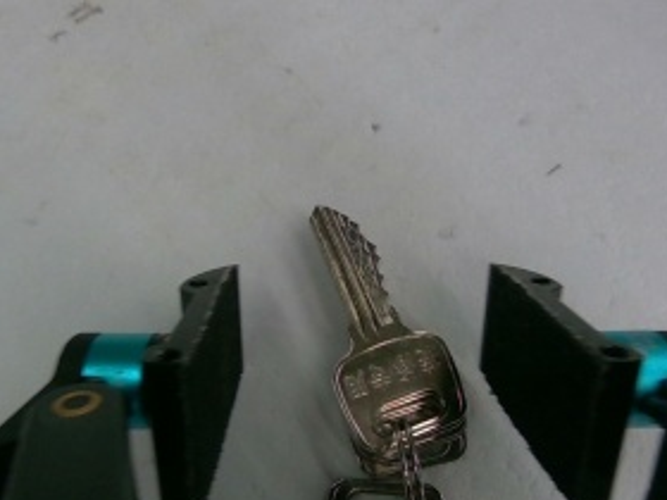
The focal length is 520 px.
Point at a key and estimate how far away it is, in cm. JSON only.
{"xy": [396, 375], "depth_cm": 10.1}
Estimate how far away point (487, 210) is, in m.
0.123
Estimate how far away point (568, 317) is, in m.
0.074
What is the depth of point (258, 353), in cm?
11.1
